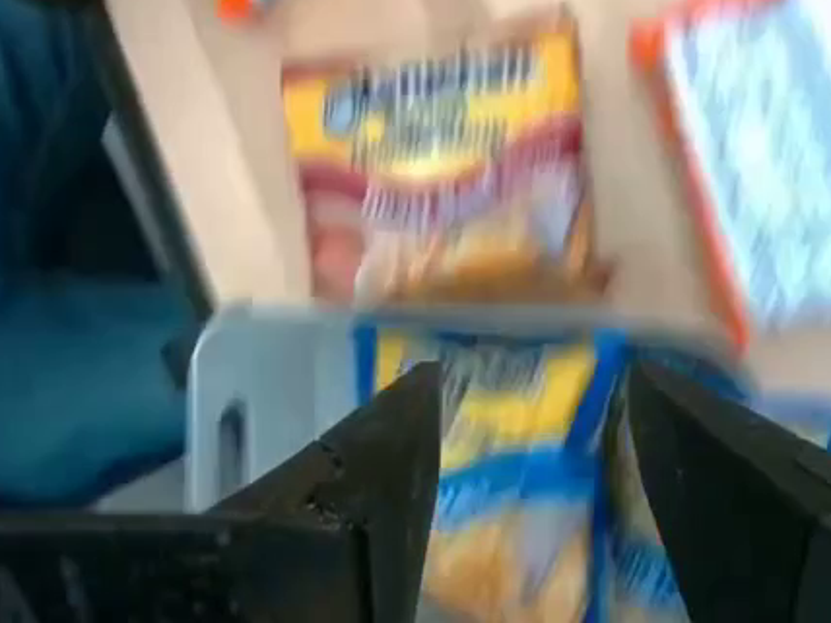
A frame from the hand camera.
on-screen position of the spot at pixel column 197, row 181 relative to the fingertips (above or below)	above
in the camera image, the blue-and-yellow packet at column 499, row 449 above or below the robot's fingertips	below
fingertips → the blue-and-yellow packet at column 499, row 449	0.103 m
